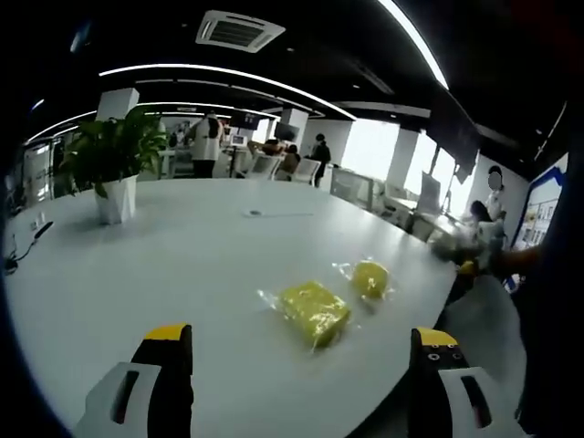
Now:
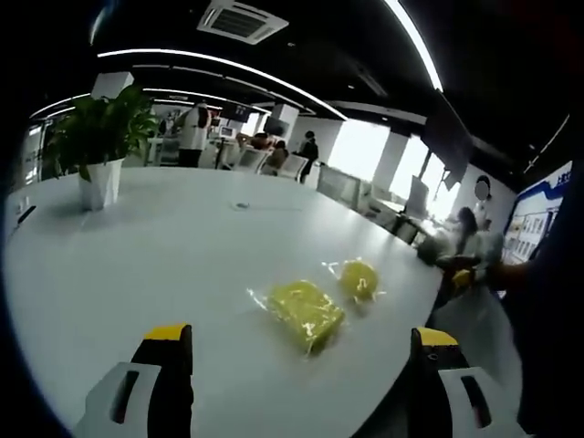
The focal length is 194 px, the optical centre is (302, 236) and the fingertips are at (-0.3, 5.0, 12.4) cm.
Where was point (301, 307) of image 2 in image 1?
[309, 305]
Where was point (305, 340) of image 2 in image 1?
[310, 338]
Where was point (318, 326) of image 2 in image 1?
[323, 324]
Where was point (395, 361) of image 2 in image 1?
[402, 358]
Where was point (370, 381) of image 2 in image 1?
[374, 378]
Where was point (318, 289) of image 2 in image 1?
[324, 289]
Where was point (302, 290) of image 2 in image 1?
[310, 290]
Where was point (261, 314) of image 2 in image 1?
[270, 313]
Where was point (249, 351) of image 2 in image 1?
[257, 348]
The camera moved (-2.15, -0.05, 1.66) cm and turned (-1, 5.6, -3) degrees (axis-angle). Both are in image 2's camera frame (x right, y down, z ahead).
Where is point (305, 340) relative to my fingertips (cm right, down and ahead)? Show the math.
In image 1: (310, 338)
Lens distortion: small
With the camera's turn undone = (310, 338) rotated by (1, -5.6, 3) degrees = (286, 334)
Shift in x = 286 − 305 = -19 px
Pixels from centre = 286 − 302 = -16 px
Depth = (focal length × move right − pixels from centre × move ahead) / shift = (194 × (-2.15) − (-16) × 1.66) / (-19) = (-417.1 − (-26.56)) / (-19) = -390.54 / (-19) = 20.6 cm
Right of the camera ≈ 0.4 cm
Down from the camera ≈ 12.4 cm
Offset = (right, down, depth) − fingertips = (0.4, 12.4, 20.6) − (-0.3, 5.0, 12.4) = (0.7, 7.4, 8.2) cm
Would closing now pinch that exact spot? no
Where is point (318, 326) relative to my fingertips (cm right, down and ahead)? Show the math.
In image 1: (323, 324)
Lens distortion: small
With the camera's turn undone = (323, 324) rotated by (1, -5.6, 3) degrees = (299, 320)
Shift in x = 299 − 318 = -19 px
Pixels from centre = 299 − 302 = -3 px
Depth = (focal length × move right − pixels from centre × move ahead) / shift = (194 × (-2.15) − (-3) × 1.66) / (-19) = (-417.1 − (-4.98)) / (-19) = -412.12 / (-19) = 21.7 cm
Right of the camera ≈ 1.9 cm
Down from the camera ≈ 10.9 cm
Offset = (right, down, depth) − fingertips = (1.9, 10.9, 21.7) − (-0.3, 5.0, 12.4) = (2.2, 5.9, 9.3) cm
Would closing now pinch that exact spot? no
